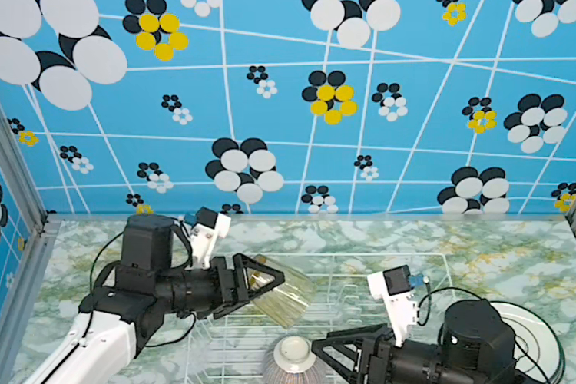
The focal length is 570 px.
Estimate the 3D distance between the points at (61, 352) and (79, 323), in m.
0.047
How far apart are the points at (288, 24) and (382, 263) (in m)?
0.488
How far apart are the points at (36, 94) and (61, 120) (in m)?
0.062
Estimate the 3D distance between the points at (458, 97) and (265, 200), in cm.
44.0
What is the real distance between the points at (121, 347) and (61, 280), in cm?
59.8
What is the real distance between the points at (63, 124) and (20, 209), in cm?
23.5
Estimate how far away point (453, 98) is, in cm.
105.6
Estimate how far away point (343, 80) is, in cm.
102.6
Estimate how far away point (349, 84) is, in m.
1.023
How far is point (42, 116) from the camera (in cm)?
107.4
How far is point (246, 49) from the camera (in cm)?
97.7
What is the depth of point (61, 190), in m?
1.213
